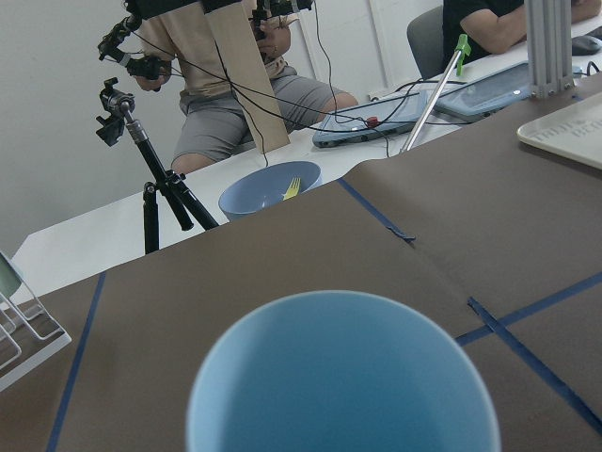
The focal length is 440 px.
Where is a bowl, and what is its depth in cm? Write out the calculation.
Location: (260, 190)
Endpoints: (219, 207), (318, 165)
Apparent size = √((318 - 219)² + (207 - 165)²) = 108 px
Real size ≈ 19.9 cm
Depth = focal length × real size / apparent size = 440 × 19.9 / 108 = 81.1 cm
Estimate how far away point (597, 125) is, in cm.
60.2
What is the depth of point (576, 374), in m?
0.312
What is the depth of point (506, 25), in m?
1.387
